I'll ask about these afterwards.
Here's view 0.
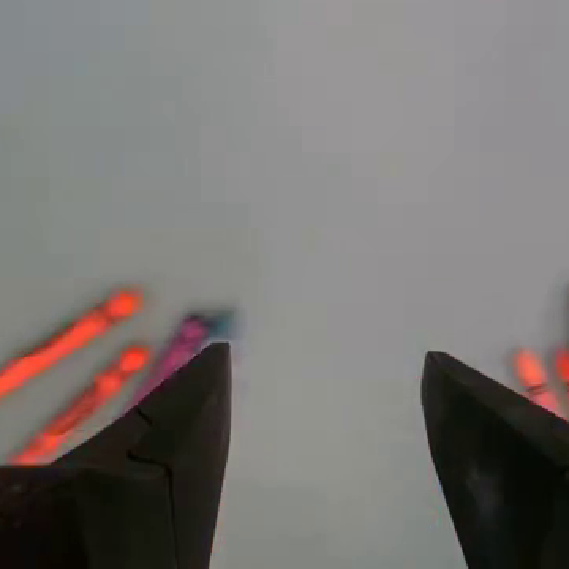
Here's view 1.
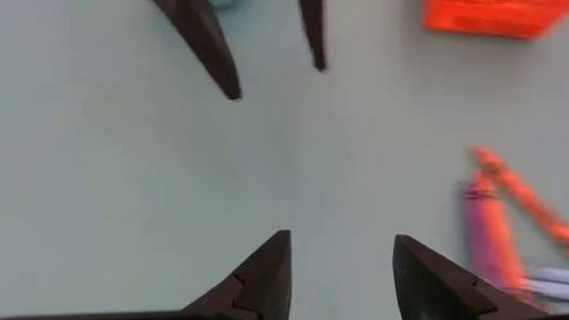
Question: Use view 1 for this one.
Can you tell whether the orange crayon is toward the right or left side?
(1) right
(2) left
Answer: 1

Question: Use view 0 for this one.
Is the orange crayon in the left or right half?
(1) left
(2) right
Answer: 1

